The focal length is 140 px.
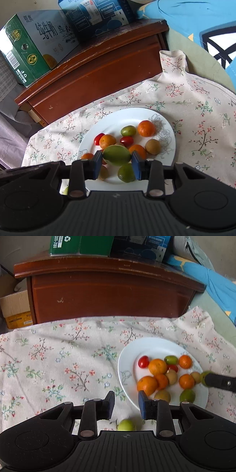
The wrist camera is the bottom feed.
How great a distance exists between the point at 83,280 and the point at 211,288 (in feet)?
1.162

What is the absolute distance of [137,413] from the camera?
19.8cm

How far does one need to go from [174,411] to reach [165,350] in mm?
233

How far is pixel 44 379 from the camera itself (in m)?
0.207

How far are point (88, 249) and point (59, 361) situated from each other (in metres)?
0.214

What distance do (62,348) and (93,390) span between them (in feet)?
0.358

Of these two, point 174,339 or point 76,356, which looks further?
point 174,339

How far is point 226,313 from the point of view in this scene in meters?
0.271

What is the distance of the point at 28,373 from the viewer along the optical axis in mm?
206

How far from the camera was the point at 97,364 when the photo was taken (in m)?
0.246

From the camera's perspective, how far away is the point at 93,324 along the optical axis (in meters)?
0.308

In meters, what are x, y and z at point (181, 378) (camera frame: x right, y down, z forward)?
(0.122, 0.046, 0.238)

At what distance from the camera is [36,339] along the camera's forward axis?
25.9 centimetres

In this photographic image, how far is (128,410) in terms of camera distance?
7.83 inches

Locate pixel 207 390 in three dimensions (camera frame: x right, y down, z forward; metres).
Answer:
(0.192, 0.078, 0.238)

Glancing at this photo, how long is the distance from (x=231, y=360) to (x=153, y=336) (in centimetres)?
22.8

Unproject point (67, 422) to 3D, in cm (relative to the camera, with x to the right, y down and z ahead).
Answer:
(-3.2, 4.3, 7.4)

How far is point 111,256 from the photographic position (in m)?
0.228

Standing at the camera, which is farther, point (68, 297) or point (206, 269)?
point (206, 269)

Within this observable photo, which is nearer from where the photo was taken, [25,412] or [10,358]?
[25,412]

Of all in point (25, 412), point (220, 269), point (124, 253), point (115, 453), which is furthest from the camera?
point (220, 269)

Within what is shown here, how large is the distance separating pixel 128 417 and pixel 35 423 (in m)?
0.157

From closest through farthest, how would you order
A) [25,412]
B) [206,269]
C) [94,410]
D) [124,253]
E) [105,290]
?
1. [94,410]
2. [25,412]
3. [105,290]
4. [206,269]
5. [124,253]
